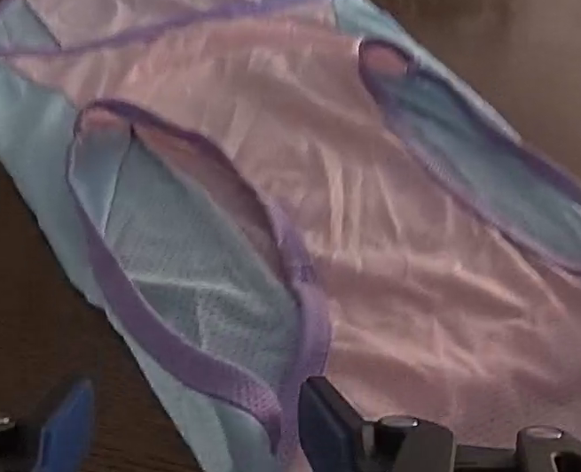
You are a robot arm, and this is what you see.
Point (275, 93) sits 35.4 centimetres from the camera.
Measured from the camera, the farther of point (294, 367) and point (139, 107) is point (139, 107).
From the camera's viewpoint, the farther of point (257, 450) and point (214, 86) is point (214, 86).
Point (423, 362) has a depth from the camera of 21.7 centimetres.
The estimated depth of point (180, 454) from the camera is 19.2 centimetres.
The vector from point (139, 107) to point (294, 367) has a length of 16.3 centimetres.
